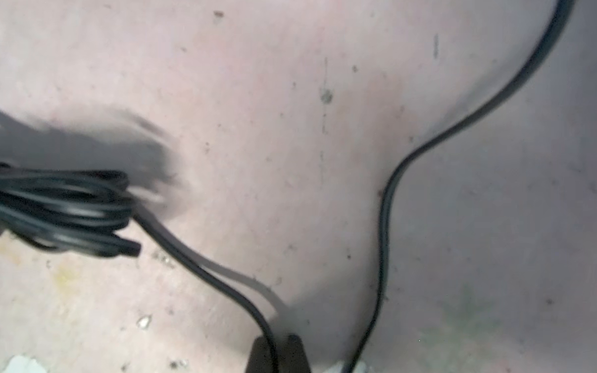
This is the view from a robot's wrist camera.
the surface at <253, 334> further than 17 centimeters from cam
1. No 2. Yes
1
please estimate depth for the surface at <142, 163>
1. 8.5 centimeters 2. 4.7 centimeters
1
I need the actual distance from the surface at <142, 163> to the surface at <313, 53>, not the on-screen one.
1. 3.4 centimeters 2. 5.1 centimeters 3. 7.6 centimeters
2
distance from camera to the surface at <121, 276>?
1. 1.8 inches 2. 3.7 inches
2
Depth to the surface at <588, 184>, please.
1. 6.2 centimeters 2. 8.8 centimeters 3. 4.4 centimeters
2
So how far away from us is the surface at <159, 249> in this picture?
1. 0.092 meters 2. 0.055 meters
1
